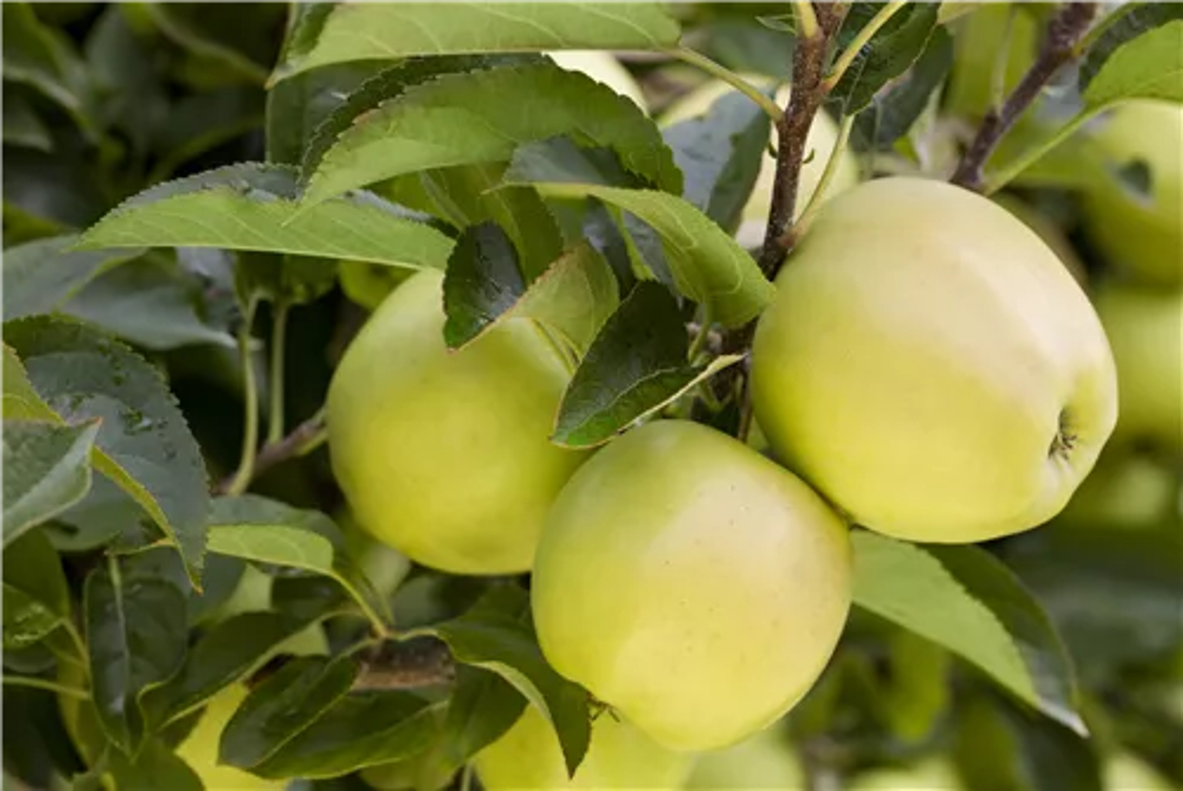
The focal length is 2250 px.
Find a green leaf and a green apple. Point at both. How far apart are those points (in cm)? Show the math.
Green leaf: pixel (490, 129), depth ≈ 44.7 cm
Green apple: pixel (933, 368), depth ≈ 44.6 cm
Difference across the image ≈ 10.0 cm
Depth difference = 44.7 − 44.6 = 0.1 cm
Distance = √(difference across the image² + depth difference²) = √(10.0² + 0.1²) = 10.0 cm
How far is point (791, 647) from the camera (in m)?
0.459
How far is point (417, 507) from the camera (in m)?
0.511
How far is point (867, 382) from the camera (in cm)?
44.9
